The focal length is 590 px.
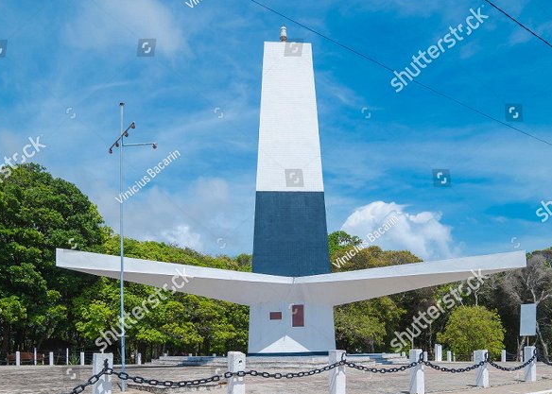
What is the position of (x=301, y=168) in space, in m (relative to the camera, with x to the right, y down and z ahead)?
(1.05, -1.14, 23.58)

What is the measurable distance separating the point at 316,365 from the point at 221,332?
10.9 metres

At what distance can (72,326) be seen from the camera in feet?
97.8

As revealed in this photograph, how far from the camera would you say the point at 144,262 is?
1887 centimetres

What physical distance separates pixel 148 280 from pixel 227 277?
2.65 metres

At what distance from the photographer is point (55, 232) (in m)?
27.8

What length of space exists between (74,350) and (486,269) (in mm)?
24670

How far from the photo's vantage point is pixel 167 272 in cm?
1910

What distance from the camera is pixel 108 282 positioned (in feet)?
99.1

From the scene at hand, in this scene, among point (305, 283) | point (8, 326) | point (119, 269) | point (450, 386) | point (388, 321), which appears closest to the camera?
point (450, 386)

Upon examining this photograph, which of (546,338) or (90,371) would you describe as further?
(546,338)

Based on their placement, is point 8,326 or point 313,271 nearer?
point 313,271

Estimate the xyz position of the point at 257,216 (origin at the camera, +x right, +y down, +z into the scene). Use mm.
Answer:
(-723, 784, 23214)

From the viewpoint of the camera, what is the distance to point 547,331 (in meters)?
35.5

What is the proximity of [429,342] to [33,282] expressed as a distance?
23801mm

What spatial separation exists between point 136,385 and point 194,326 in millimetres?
17325

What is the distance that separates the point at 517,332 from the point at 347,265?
12.6 meters

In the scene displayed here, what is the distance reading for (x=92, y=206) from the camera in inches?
1215

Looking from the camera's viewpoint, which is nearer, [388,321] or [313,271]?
[313,271]

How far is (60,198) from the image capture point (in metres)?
28.8

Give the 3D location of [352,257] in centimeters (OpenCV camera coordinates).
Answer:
(458, 364, 3522)

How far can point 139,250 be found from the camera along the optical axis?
31.6 metres

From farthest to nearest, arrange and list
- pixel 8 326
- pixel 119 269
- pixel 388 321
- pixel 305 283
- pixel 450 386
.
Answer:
1. pixel 388 321
2. pixel 8 326
3. pixel 305 283
4. pixel 119 269
5. pixel 450 386
